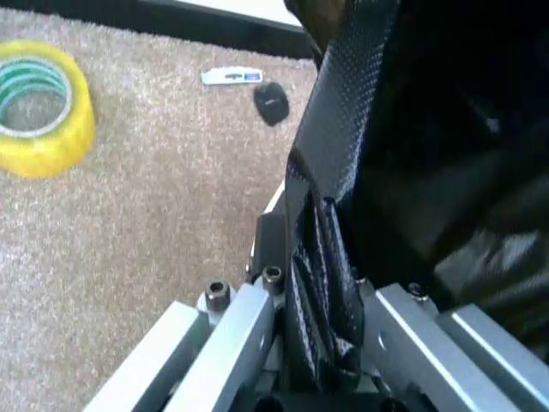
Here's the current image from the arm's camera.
**Question:** In terms of distance to the camera, which is greater: pixel (123,273) or pixel (378,363)?
**Answer:** pixel (123,273)

**Question:** In this picture, how far from the camera is pixel (56,378)?
**Answer:** 0.279 metres

**Question:** depth check: pixel (306,321) beyond pixel (80,75)?
**Answer:** no

**Question:** If I'm looking through this camera, how far away is pixel (133,245)?
**Answer:** 0.340 metres

**Question:** how far is pixel (80,75) from pixel (133,245) in real life
**Answer:** 0.171 metres

**Question:** How long would a straight line from pixel (378,363) to pixel (56,378) be?
**Answer:** 0.330 metres

**Question:** Roughly how far is pixel (104,136) from pixel (306,321) in the actual scene?
**Answer:** 0.378 metres

